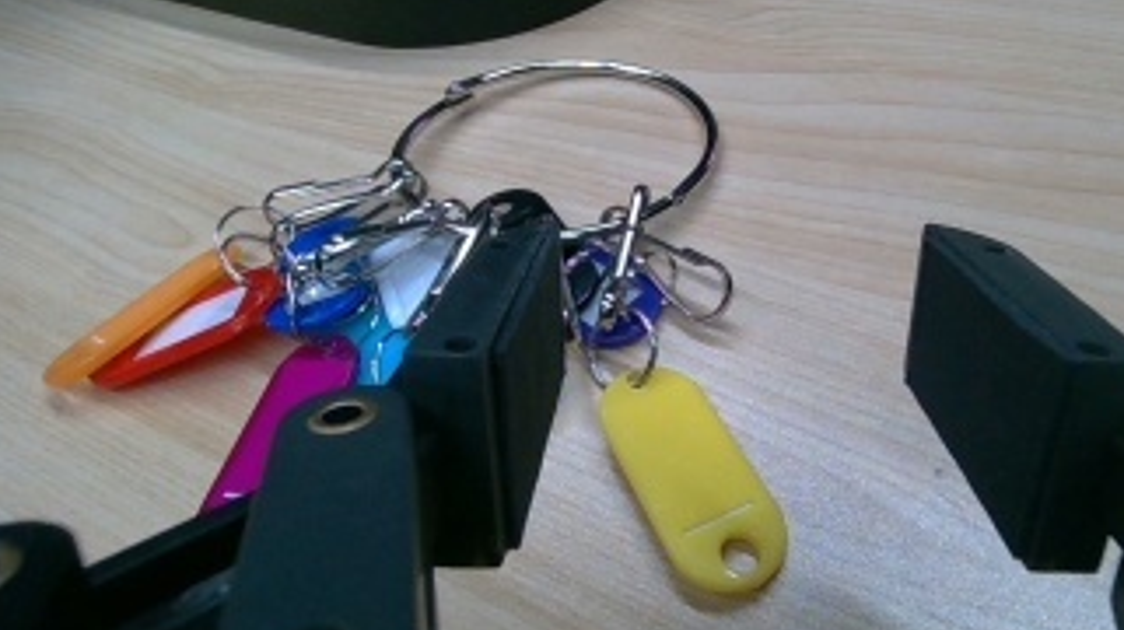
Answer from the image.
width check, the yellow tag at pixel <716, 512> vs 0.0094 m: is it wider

Yes

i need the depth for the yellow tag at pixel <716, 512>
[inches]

5.2

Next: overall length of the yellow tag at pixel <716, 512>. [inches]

1.7

